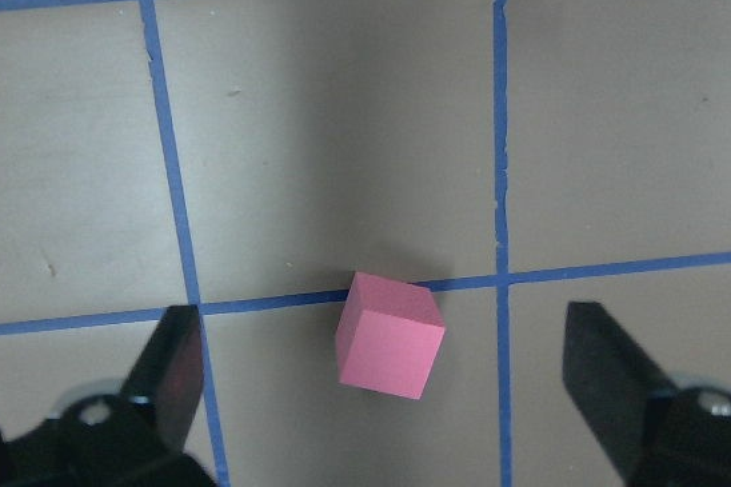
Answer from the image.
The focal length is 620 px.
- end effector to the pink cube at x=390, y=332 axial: 0.245m
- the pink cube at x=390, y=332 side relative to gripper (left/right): right
